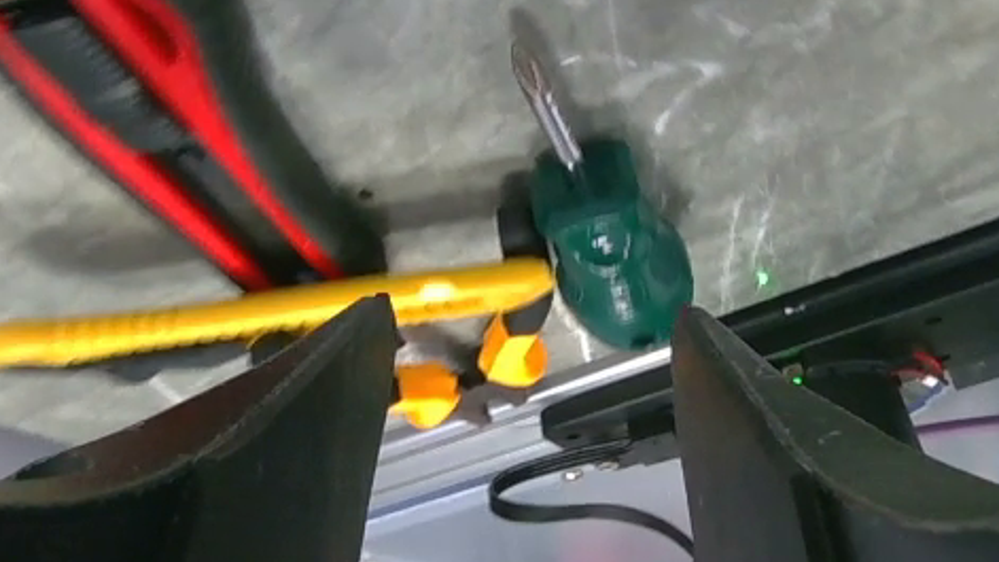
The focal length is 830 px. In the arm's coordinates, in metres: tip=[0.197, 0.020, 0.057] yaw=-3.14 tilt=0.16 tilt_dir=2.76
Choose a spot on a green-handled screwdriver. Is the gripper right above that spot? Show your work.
Green-handled screwdriver: at (622, 268)
Going straight down, the gripper lands at: (504, 100)
Error right in the picture ≈ 0.023 m
Error up in the picture ≈ -0.031 m
Picture right, in the arm's axes = (cos(yaw), sin(yaw)) = (cos(-3.14), sin(-3.14)) = (-1.000, -0.002)
Picture up, in the arm's axes = (-sin(yaw), cos(yaw)) = (0.002, -1.000)
Move = error right × picture right + error up × picture up = 0.023 × (-1.000, -0.002) + (-0.031) × (0.002, -1.000) = (-0.023, 0.031) m
Goal = tip + move = (0.197, 0.020) + (-0.023, 0.031) = (0.174, 0.051) m
Length of the move = √((-0.023)² + 0.031²) = 0.039 m
Lined up (within 0.02 m)? 0.039 ≥ 0.02, so no
